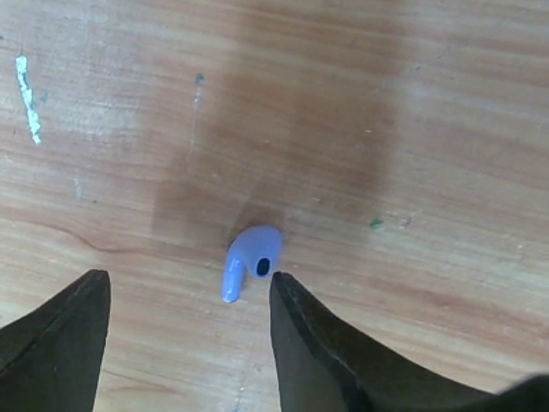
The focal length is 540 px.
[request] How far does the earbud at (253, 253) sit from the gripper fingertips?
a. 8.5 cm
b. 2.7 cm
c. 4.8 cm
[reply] b
